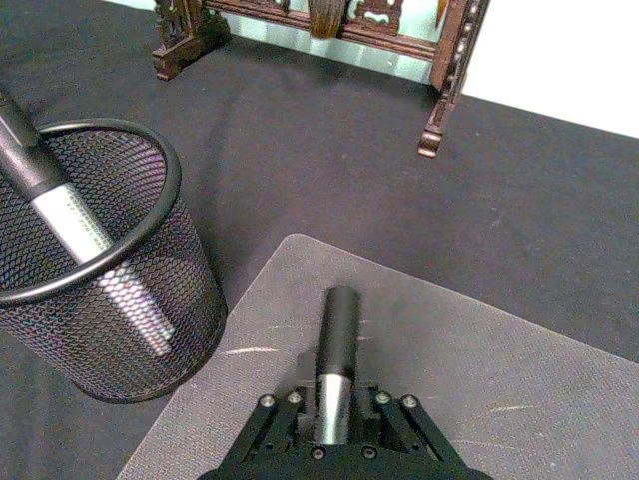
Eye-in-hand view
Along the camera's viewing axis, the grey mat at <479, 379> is 19 centimetres out.
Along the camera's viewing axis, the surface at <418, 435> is 13 centimetres out.
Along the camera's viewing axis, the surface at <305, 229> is 25 centimetres out.
